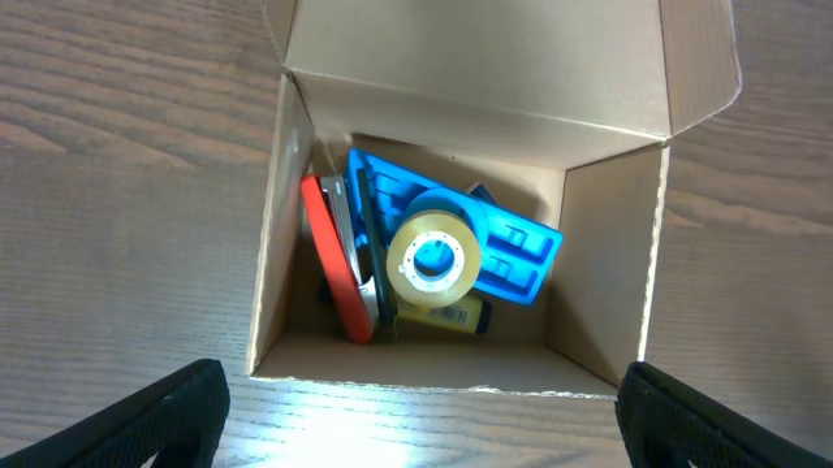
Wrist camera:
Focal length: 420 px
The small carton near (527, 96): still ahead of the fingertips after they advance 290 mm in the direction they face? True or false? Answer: false
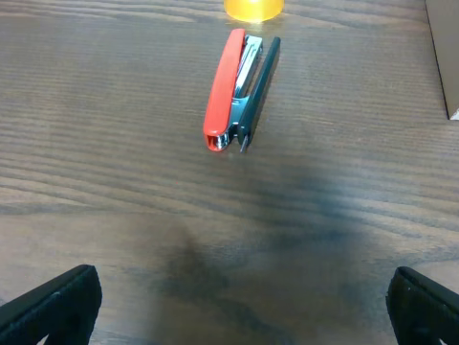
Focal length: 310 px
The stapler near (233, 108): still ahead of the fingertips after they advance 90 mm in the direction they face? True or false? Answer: true
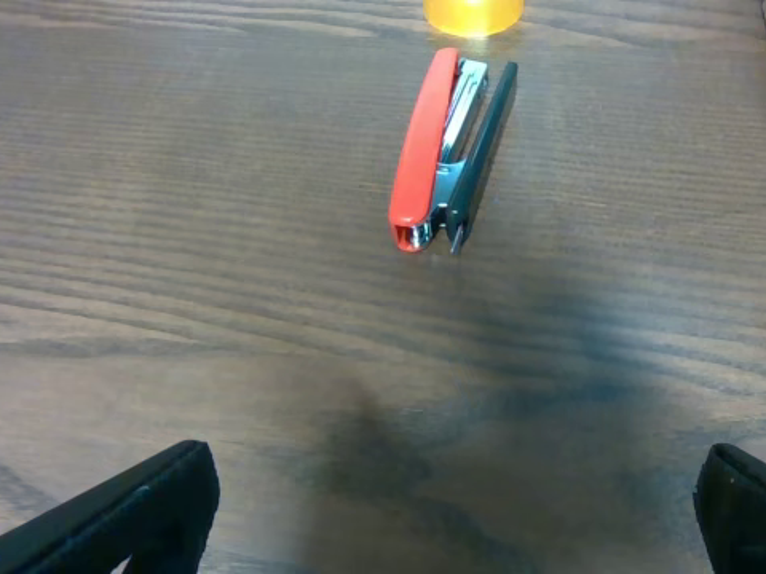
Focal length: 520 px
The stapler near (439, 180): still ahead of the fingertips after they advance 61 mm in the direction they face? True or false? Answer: true
